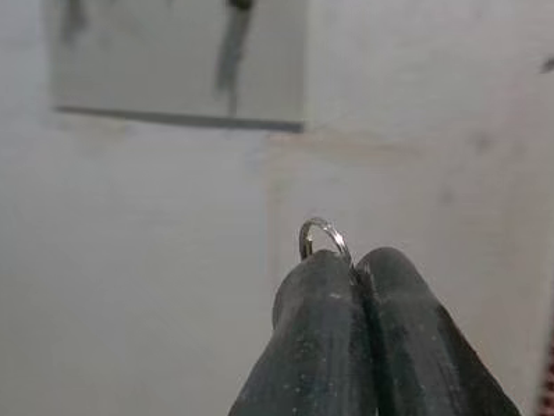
<question>need distance the hook board near x=181, y=16 to the surface at x=363, y=112
Answer in cm. Answer in a sentence.</question>
<answer>Measured point to point, the hook board near x=181, y=16 and the surface at x=363, y=112 are 19.1cm apart.</answer>
<question>Is the surface at x=382, y=358 or the surface at x=363, y=112 the nearer one? Answer in a sentence.</question>
<answer>For the surface at x=382, y=358 versus the surface at x=363, y=112, closer to the camera is the surface at x=382, y=358.</answer>
<question>Give the depth of the surface at x=341, y=388 relative to the camera. Answer in cm. Answer in a sentence.</question>
<answer>The z-distance from the camera to the surface at x=341, y=388 is 6.0cm.</answer>
<question>Please report the distance between the lens and the hook board near x=181, y=16. Answer in cm. Answer in a sentence.</question>
<answer>The hook board near x=181, y=16 lies at roughly 53.7cm from the camera.</answer>
<question>What's the depth to the surface at x=312, y=406 in cm? Answer in a sentence.</question>
<answer>In this image, the depth of the surface at x=312, y=406 is roughly 5.8cm.</answer>
<question>Please give distance of the surface at x=341, y=388 from the surface at x=98, y=50. Answer in cm. Answer in a sentence.</question>
<answer>The straight-line distance between the surface at x=341, y=388 and the surface at x=98, y=50 is 57.6cm.</answer>
<question>distance camera the surface at x=98, y=50
Answer in cm. Answer in a sentence.</question>
<answer>The scene depth at the surface at x=98, y=50 is 57.7cm.</answer>
<question>Now find how far the surface at x=382, y=358 is from the surface at x=312, y=406. Answer in cm. Answer in a sentence.</question>
<answer>Between the surface at x=312, y=406 and the surface at x=382, y=358, the distance is 1.3cm.</answer>
